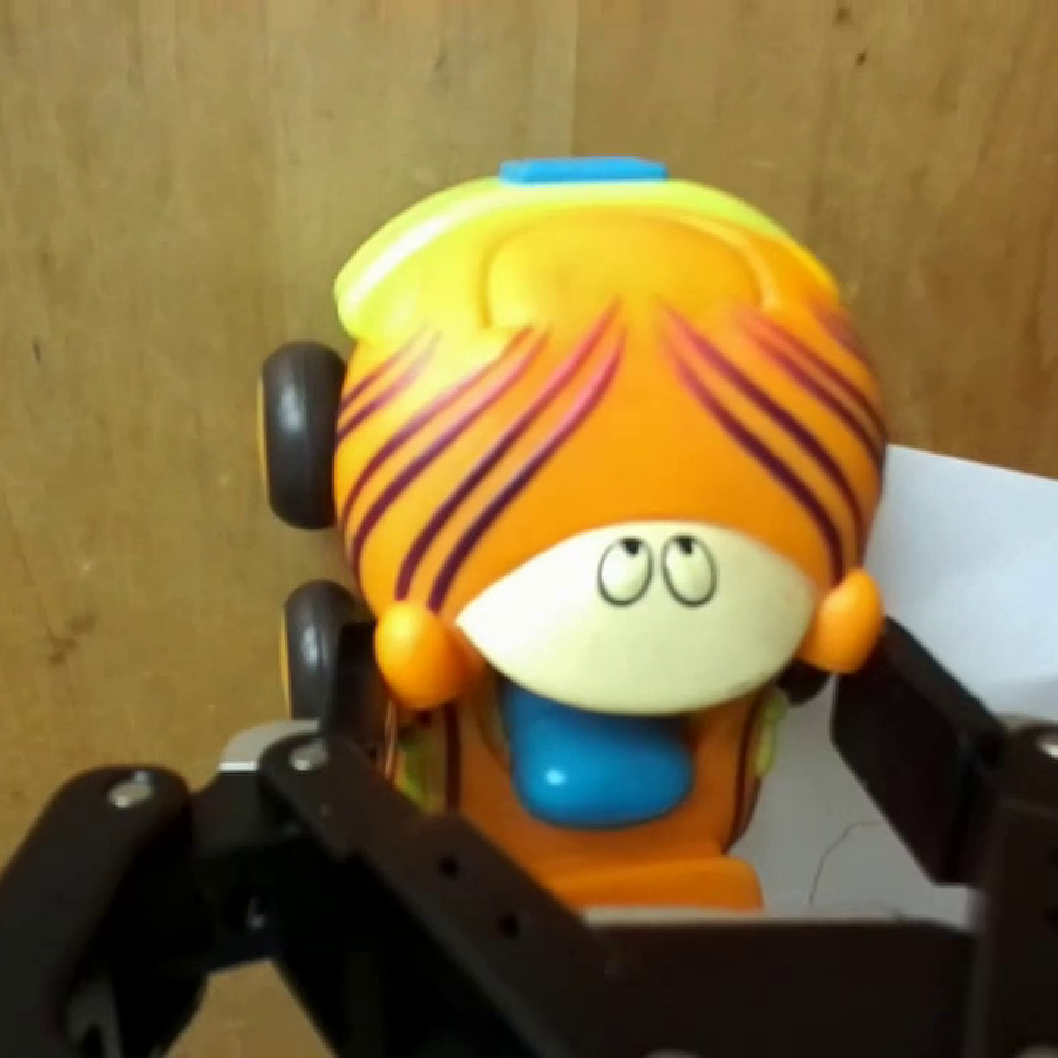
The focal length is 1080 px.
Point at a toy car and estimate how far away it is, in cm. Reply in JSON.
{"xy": [582, 450], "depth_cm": 13.0}
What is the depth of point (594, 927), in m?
0.096
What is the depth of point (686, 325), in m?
0.133
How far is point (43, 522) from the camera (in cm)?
18.8
